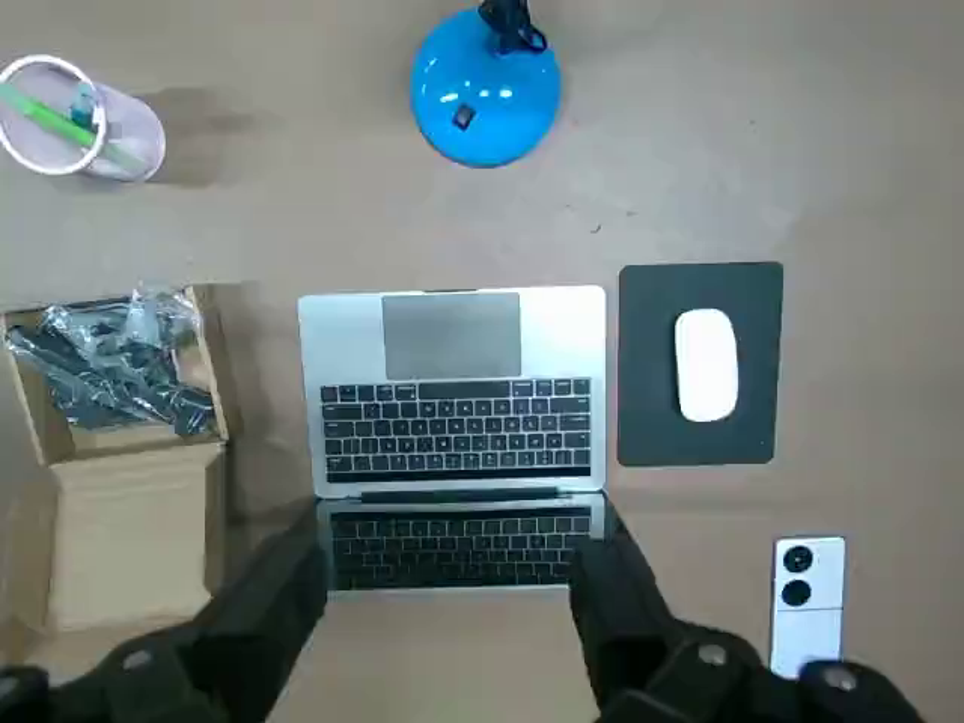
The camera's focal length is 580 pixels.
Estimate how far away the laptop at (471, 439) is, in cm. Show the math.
True span ≈ 30.8 cm
Opposite edges: (310, 445), (606, 435)
Span in the image = sqrt((606 - 310)^2 + (445 - 435)^2) = 296 px
Distance from the camera = focal length * true span / span in the image = 580 * 30.8 / 296 = 60.4 cm
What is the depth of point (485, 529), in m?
0.612
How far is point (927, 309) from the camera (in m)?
0.580
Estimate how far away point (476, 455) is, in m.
0.609
